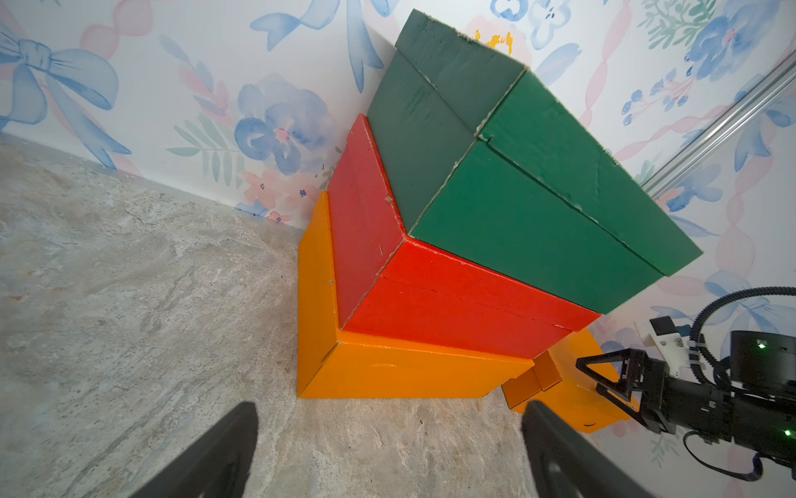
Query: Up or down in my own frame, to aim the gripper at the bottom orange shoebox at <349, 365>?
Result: Down.
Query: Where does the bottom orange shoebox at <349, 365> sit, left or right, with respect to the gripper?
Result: Left.
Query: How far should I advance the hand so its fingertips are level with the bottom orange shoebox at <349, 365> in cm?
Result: 15 centimetres.
